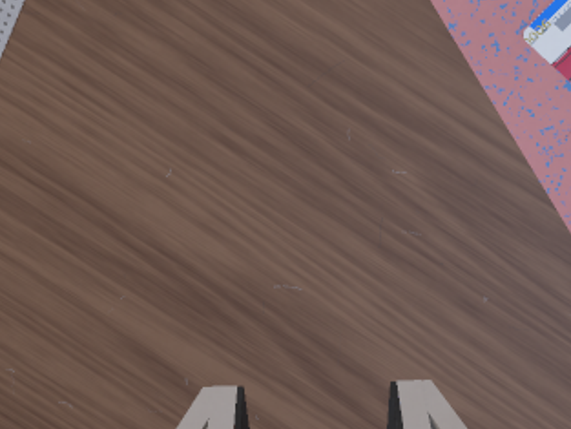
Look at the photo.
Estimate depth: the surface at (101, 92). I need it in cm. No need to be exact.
31cm
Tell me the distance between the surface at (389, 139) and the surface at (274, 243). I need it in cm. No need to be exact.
8cm
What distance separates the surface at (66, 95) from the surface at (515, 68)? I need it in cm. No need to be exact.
20cm
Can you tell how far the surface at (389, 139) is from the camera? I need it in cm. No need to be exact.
29cm
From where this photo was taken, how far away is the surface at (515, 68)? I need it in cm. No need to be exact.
27cm
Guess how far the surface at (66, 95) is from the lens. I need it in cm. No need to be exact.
31cm
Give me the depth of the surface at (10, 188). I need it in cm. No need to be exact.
34cm
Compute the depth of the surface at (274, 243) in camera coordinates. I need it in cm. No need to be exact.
32cm
